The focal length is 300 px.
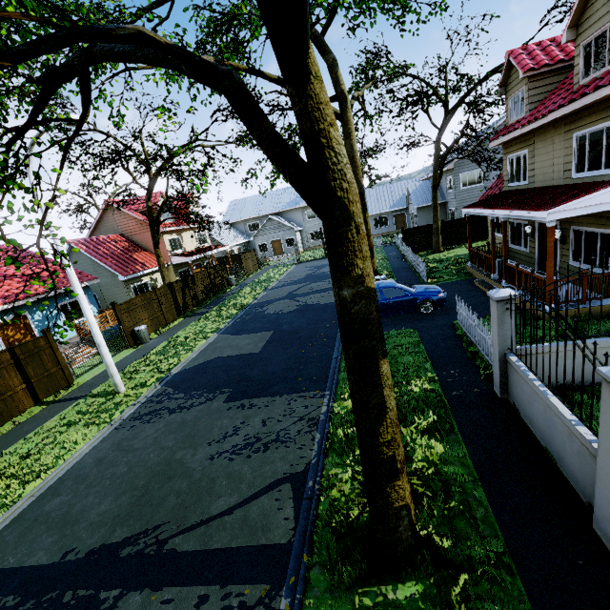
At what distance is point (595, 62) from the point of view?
8.81 m

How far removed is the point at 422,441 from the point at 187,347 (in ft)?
39.7

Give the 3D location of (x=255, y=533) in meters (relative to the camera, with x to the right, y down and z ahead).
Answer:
(-0.84, 3.91, 5.23)

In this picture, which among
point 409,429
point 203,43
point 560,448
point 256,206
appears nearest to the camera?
point 560,448

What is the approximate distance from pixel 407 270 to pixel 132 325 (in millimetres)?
17371

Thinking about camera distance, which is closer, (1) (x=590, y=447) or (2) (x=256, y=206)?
(1) (x=590, y=447)

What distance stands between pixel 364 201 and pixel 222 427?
15.2m

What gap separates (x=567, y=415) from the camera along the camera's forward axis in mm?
4660

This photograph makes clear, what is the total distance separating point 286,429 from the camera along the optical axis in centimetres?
768

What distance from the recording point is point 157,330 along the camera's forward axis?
18719 mm

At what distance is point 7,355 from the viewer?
11.2 metres

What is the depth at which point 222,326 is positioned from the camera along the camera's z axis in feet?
57.5

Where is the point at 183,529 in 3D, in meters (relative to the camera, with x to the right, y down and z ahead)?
(-2.22, 4.11, 5.58)

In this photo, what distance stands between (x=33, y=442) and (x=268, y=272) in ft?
83.8

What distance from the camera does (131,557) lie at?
17.3 ft

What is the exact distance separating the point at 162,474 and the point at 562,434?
793 centimetres

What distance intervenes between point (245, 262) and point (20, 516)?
28.1m

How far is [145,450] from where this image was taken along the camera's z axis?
8039 mm

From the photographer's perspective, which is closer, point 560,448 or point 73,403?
point 560,448

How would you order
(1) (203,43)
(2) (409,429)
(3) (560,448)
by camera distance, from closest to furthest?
(3) (560,448) < (2) (409,429) < (1) (203,43)

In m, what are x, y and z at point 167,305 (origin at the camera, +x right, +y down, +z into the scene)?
(-9.05, 0.03, 20.05)

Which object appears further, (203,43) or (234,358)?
(203,43)

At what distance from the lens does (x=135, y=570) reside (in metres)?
5.04
